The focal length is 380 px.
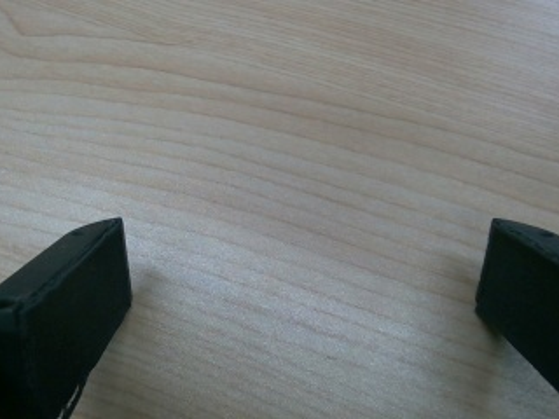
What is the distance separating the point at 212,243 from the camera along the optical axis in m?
0.106

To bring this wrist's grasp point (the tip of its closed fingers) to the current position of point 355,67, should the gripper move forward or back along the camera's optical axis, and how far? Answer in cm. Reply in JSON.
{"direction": "forward", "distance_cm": 2.5}

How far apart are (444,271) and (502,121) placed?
0.196ft

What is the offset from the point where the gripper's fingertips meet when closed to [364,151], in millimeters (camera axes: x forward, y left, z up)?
(9, -21, 27)

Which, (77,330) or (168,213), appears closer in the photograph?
(77,330)

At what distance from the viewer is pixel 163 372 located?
91 millimetres

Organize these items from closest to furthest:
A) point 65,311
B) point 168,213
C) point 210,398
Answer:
point 65,311
point 210,398
point 168,213

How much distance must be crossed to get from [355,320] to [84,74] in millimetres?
123

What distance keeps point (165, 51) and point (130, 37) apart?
0.016m

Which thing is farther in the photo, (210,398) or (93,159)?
(93,159)

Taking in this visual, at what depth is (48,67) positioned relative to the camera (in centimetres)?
13.4

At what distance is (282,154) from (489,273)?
0.065 meters

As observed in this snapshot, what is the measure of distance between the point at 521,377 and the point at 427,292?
0.095ft

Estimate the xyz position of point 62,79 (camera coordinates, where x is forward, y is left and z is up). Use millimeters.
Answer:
(132, 77, 46)

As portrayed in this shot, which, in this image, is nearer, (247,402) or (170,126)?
(247,402)

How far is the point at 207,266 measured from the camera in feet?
0.339

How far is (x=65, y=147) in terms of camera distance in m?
0.119

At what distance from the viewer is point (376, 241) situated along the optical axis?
4.25 inches

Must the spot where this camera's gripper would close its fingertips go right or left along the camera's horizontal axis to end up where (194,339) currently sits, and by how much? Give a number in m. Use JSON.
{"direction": "left", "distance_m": 0.027}

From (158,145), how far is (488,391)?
0.114m

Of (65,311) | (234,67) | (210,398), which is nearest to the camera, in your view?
(65,311)

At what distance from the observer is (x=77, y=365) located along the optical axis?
2.64 inches

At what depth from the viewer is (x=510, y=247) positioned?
7.9 cm

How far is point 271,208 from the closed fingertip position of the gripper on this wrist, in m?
0.012

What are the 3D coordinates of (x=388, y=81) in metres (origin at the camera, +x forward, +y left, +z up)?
(0.135, -0.038, 0.045)

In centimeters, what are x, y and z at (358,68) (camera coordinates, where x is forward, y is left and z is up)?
(13.7, -2.8, 5.1)

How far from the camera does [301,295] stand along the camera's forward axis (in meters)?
0.101
